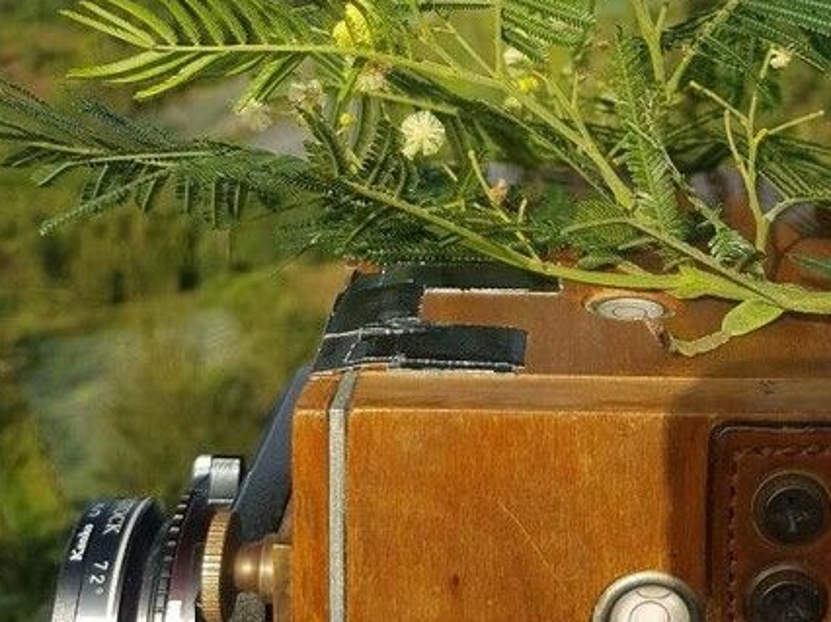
the wooden camera body camera depth	35 centimetres
distance the brass knob located at (219, 568) to the wooden camera body located at (636, 466)	8 centimetres
the camera lens located at (141, 556) z-depth	39 centimetres
